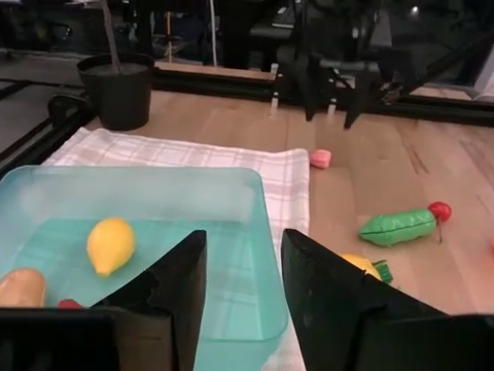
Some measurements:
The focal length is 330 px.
Of the teal tupperware at column 33, row 221 and the red berry at column 440, row 209, how many sit further right in the photo than the red berry at column 440, row 209: none or one?
Answer:
None
If the teal tupperware at column 33, row 221 were pushed directly away from the red berry at column 440, row 209, would it move to the right or left in the image?
Answer:
Left
